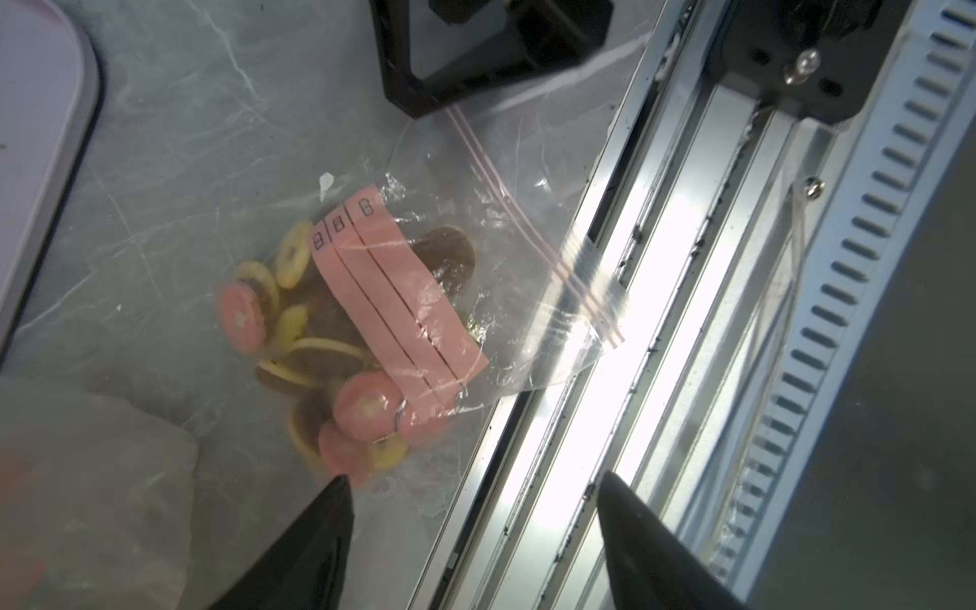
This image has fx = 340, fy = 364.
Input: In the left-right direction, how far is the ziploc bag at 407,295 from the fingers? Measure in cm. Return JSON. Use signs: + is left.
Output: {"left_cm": 2.8}
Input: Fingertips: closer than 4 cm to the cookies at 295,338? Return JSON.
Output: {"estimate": false}
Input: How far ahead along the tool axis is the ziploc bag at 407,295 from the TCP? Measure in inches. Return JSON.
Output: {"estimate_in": 2.4}
